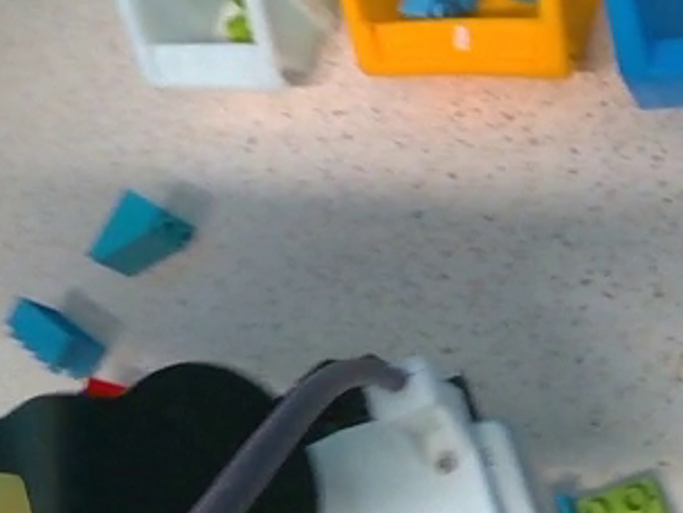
Query: If I'm looking through this camera, how far away is pixel 661,426 (cm)?
Result: 34.8
Query: How far back from the lens is pixel 232,57 (cm)?
Result: 50.5
Query: Determine whether pixel 648,86 is positioned farther from the camera than pixel 241,151. Yes or no?
Result: No
Query: Say how far pixel 241,151 is from pixel 648,86. (Unit: cm)
Result: 26.3
Query: how far away is pixel 230,496 from the camera in this shot
(Unit: cm)
Result: 17.3
Query: If you stretched a string from pixel 230,496 straight to pixel 567,421, how long would it be (cm)?
Result: 22.8
Query: What's the camera depth reading for pixel 609,487 (cm)?
Result: 35.1
Query: From this vantage point, how far off is pixel 567,421 (cm)?
Result: 36.9
